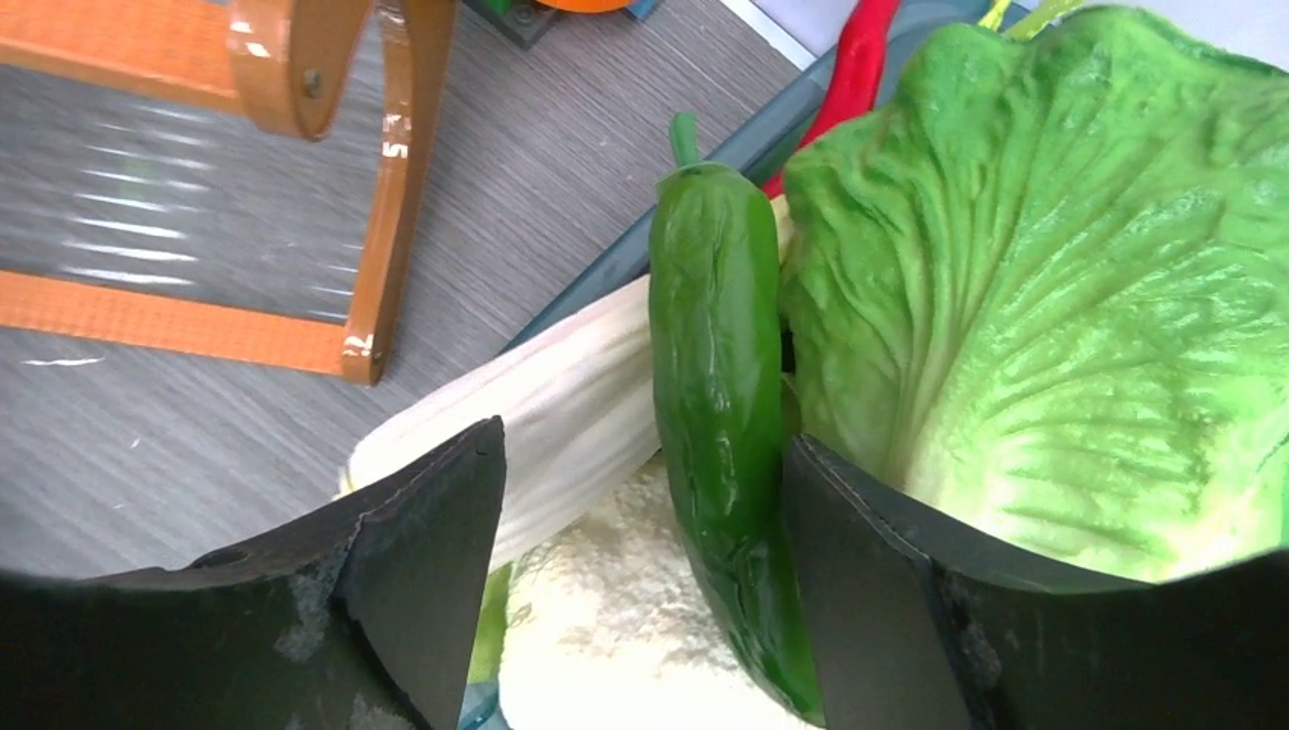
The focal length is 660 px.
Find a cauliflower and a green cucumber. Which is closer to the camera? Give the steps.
Cauliflower: at (608, 624), depth ≈ 18.3 cm
Green cucumber: at (721, 382), depth ≈ 13.3 cm
Comparison: 13.3 < 18.3
Closer: green cucumber
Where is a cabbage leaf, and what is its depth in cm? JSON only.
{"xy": [1064, 304], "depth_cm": 12.0}
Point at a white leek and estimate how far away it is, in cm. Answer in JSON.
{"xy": [555, 418], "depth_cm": 16.9}
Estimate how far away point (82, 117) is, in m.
0.26
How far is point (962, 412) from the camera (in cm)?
12.7
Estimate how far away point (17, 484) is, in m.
0.24
